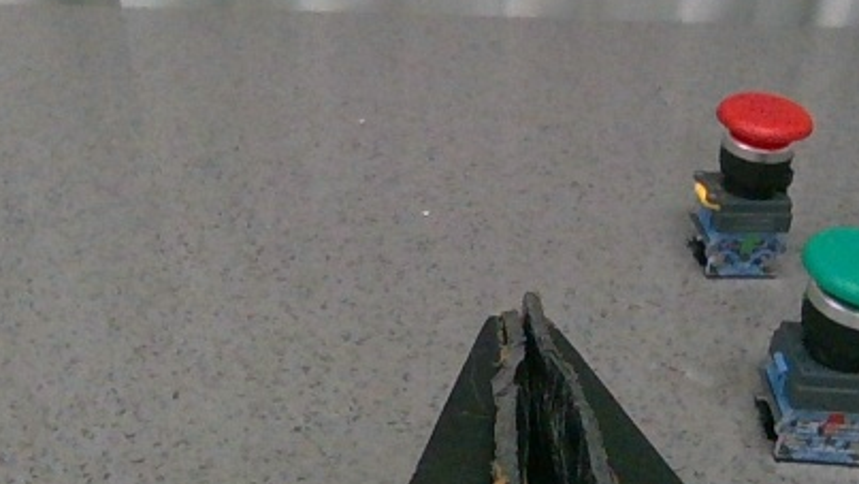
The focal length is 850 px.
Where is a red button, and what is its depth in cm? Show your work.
Position in the image: (764, 120)
Endpoints: (717, 109), (810, 132)
Size in pixels = sqrt((810 - 717)**2 + (132 - 109)**2) = 96 px
Actual size ~ 3.6 cm
Distance = focal length * actual size / size in pixels = 850 * 3.6 / 96 = 31.9 cm
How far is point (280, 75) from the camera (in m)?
0.551
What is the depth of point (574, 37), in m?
0.634
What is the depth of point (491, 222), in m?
0.401
